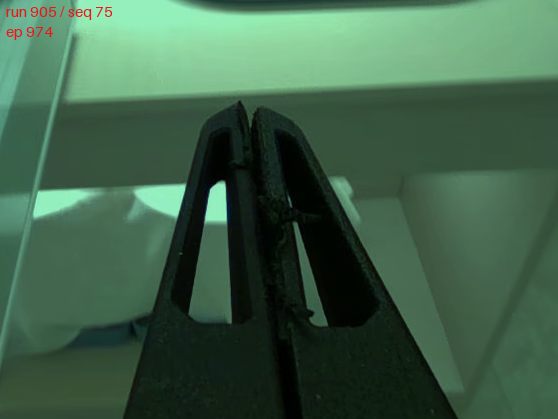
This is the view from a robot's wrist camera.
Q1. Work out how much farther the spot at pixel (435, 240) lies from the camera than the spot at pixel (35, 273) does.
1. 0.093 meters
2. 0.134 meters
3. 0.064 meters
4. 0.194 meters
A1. 4

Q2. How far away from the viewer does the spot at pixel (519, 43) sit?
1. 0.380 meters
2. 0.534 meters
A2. 2

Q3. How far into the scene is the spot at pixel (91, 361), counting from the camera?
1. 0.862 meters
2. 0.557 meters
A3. 1

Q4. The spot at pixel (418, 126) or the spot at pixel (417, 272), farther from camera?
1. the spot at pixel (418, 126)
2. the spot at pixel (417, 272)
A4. 2

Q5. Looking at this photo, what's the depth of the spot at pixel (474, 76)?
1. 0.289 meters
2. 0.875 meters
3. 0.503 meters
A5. 3

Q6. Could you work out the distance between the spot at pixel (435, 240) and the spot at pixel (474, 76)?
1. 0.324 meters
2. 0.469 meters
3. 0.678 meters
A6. 2

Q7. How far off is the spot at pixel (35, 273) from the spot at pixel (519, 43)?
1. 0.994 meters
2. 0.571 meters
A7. 2

